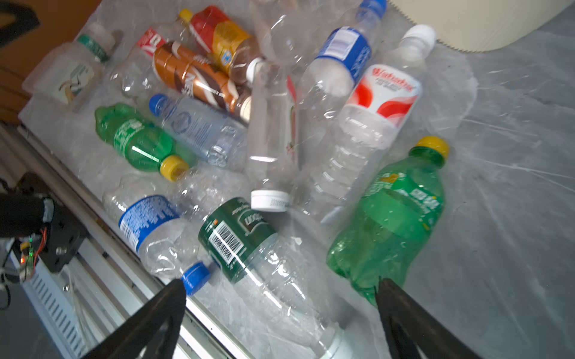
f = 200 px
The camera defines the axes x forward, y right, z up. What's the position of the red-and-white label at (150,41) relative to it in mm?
(294, -190, 181)
